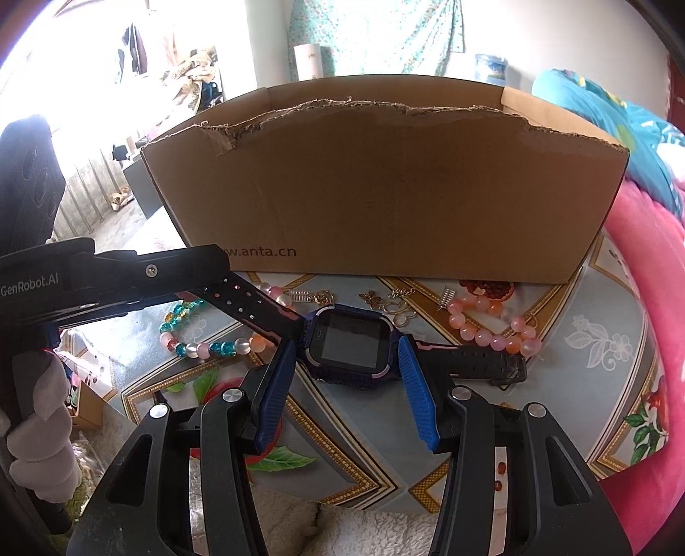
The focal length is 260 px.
Question: what is distance of the dark blue smartwatch to the camera
[centimetres]
Answer: I'd estimate 12.9 centimetres.

Question: Give an estimate of the distance between pixel 463,81 and pixel 263,328. [centimetres]
Answer: Estimated: 31.7 centimetres.

Question: Which has the lower depth value, pixel 317,120 or pixel 470,379?
Answer: Should be pixel 317,120.

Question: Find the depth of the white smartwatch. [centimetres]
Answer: I can't see the white smartwatch here.

